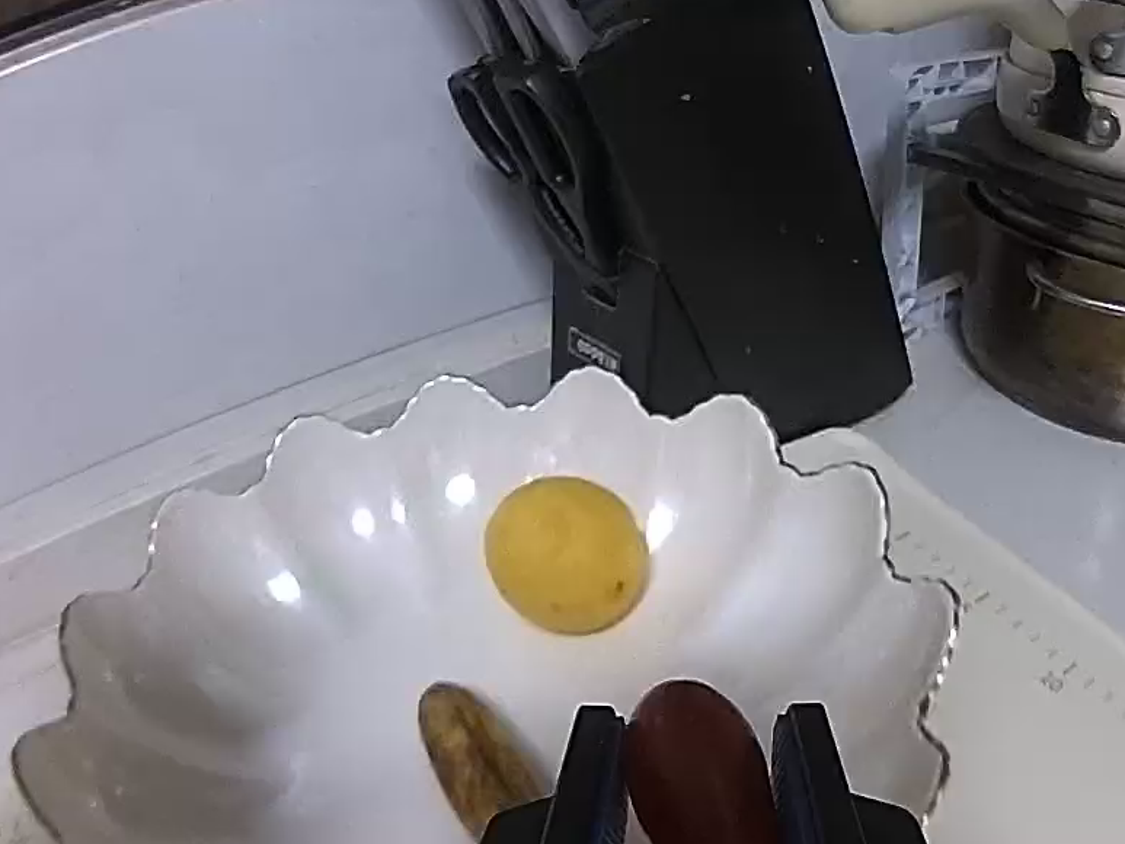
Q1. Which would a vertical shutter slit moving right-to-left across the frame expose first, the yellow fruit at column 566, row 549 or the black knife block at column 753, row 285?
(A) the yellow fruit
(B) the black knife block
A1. (B)

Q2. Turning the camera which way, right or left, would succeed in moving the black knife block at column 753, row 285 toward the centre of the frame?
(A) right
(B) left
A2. (A)

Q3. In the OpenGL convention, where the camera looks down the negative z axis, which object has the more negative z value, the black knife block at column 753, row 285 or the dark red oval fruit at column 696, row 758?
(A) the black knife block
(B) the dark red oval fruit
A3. (A)

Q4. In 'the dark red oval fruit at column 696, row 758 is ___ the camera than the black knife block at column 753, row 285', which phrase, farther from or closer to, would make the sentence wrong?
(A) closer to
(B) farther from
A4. (B)

